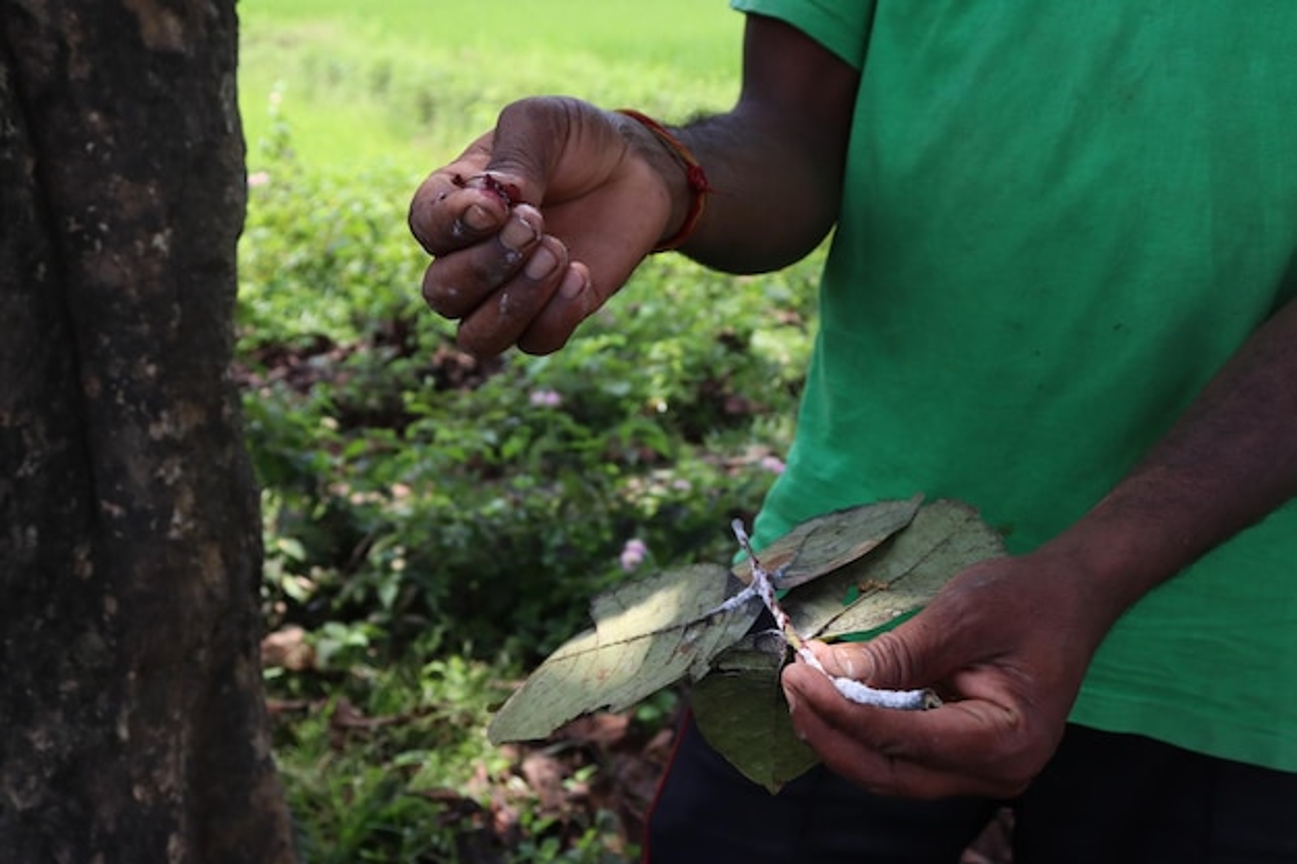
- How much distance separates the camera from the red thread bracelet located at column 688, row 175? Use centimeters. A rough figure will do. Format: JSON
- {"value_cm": 109}
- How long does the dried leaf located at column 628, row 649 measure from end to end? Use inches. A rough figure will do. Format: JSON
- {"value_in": 5}
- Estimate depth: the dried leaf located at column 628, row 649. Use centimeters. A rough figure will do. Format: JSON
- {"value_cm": 100}
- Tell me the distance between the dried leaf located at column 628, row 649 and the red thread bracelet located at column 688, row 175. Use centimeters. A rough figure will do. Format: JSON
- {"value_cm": 24}
